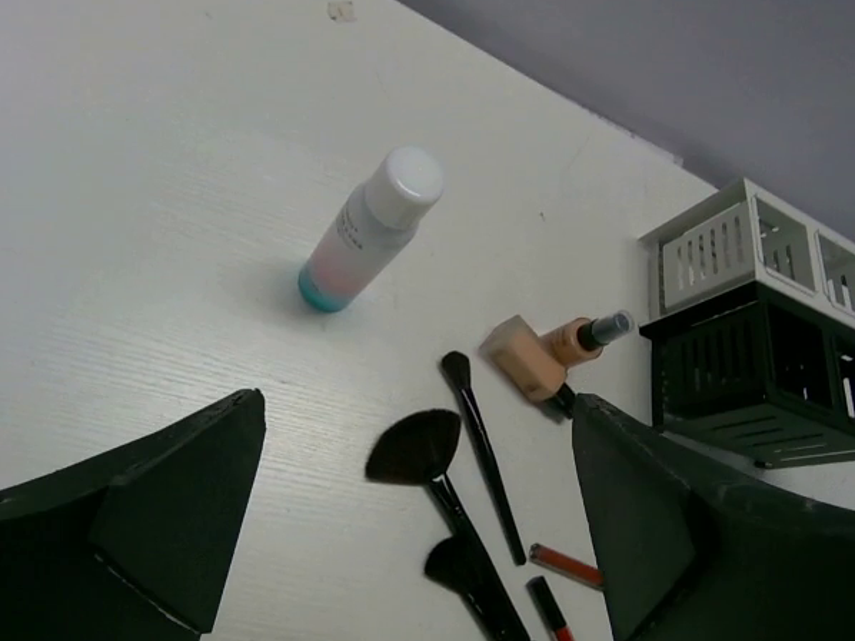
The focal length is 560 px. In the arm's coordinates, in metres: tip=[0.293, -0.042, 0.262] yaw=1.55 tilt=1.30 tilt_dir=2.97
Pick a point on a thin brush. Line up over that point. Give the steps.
Thin brush: at (456, 368)
Going straight down, the gripper lands at: (237, 496)
Offset right in the image: about 0.151 m
Offset up in the image: about 0.106 m
Image right, in the arm's axes = (cos(yaw), sin(yaw)) = (cos(1.55), sin(1.55)) = (0.021, 1.000)
Image up, in the arm's axes = (-sin(yaw), cos(yaw)) = (-1.000, 0.021)
Move = offset right * image right + offset up * image up = 0.151 * (0.021, 1.000) + 0.106 * (-1.000, 0.021) = (-0.103, 0.153) m
New position = tip + move = (0.293, -0.042) + (-0.103, 0.153) = (0.190, 0.111) m
Length of the move = sqrt((-0.103)^2 + 0.153^2) = 0.184 m
Lined up before the move (within 0.02 m)? 0.184 >= 0.02, so no
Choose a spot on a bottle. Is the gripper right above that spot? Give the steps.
Bottle: at (375, 225)
Going straight down, the gripper lands at: (237, 496)
Offset right in the image: about 0.031 m
Offset up in the image: about 0.135 m
Image right, in the arm's axes = (cos(yaw), sin(yaw)) = (cos(1.55), sin(1.55)) = (0.021, 1.000)
Image up, in the arm's axes = (-sin(yaw), cos(yaw)) = (-1.000, 0.021)
Move = offset right * image right + offset up * image up = 0.031 * (0.021, 1.000) + 0.135 * (-1.000, 0.021) = (-0.134, 0.034) m
New position = tip + move = (0.293, -0.042) + (-0.134, 0.034) = (0.159, -0.008) m
Length of the move = sqrt((-0.134)^2 + 0.034^2) = 0.138 m
Lined up (within 0.02 m)? 0.138 >= 0.02, so no
